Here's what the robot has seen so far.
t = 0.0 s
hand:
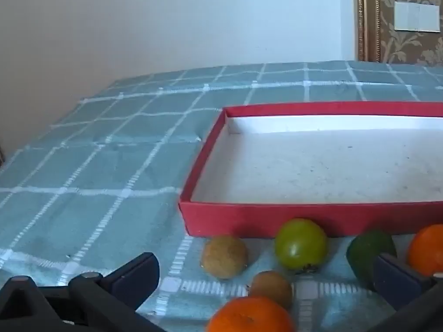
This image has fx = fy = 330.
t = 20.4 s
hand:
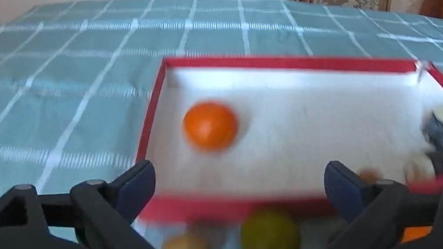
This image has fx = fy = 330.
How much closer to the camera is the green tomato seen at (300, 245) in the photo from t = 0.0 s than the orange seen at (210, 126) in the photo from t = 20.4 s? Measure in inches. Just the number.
1.8
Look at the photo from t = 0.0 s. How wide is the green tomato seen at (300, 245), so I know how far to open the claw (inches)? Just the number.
1.4
